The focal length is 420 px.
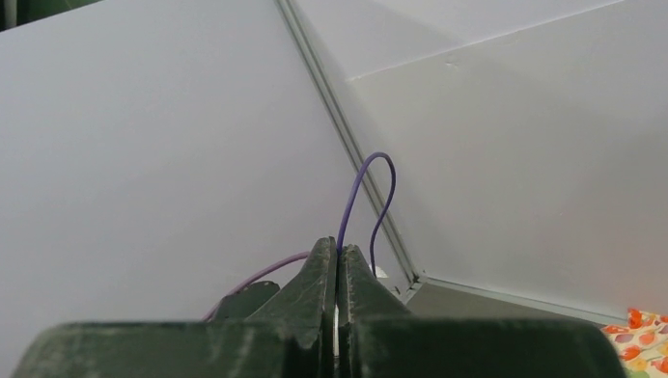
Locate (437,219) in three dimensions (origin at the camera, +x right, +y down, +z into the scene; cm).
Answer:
(25.9, 7.6, 103.0)

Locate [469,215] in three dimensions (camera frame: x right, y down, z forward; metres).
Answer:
(0.311, 0.061, 0.944)

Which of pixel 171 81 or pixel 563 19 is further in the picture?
pixel 171 81

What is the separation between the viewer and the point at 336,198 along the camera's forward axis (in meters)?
1.08

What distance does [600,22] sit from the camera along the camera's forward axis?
1.874 ft

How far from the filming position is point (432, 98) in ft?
2.77

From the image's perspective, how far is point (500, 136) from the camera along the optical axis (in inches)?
30.63

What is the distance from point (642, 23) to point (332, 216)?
732 mm

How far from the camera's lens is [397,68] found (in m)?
0.87

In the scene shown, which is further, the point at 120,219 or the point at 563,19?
the point at 120,219

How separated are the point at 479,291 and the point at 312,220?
0.46 metres

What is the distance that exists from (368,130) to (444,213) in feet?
0.91

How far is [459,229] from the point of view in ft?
3.27

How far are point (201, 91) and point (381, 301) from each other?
2.837 feet

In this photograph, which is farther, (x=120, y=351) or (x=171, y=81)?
(x=171, y=81)

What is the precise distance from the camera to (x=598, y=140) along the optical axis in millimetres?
652

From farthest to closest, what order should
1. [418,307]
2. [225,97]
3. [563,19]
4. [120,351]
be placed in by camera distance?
[418,307]
[225,97]
[563,19]
[120,351]

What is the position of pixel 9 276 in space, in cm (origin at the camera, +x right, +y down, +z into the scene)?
(-53.2, 14.3, 69.1)

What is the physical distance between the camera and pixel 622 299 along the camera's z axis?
2.528 feet

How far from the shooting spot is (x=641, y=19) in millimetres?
537

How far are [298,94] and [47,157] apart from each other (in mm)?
527

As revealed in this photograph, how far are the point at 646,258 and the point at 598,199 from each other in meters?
0.13

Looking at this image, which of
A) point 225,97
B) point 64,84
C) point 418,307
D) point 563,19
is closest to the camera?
point 563,19
